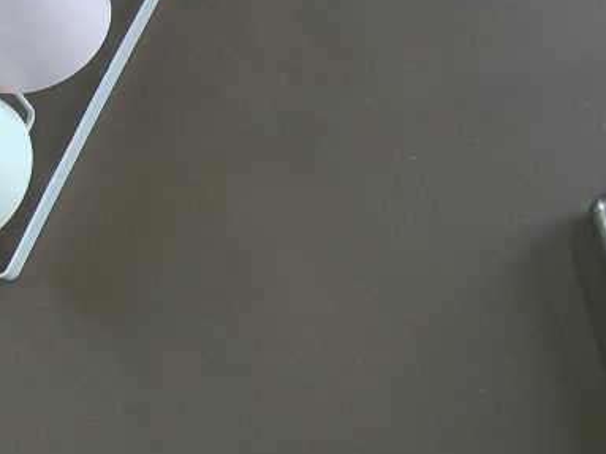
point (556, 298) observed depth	38.0 centimeters
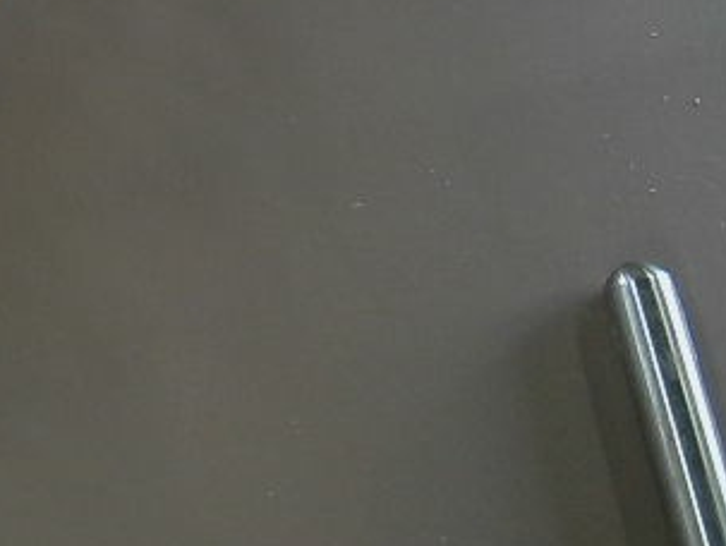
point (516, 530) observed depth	40.2 centimeters
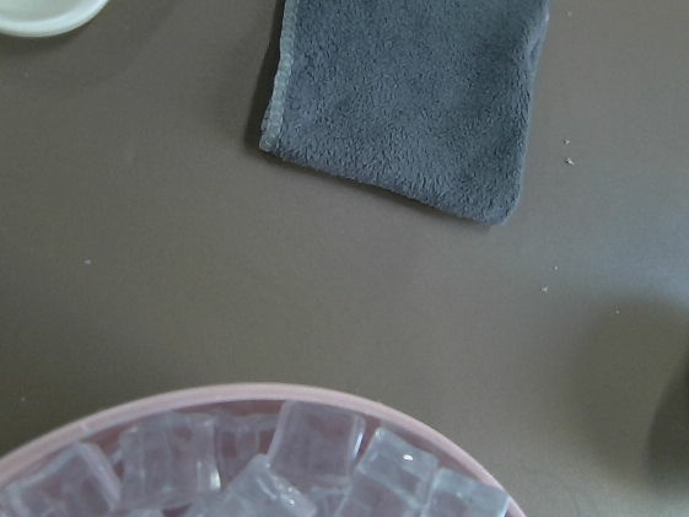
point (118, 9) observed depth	22.2 centimeters
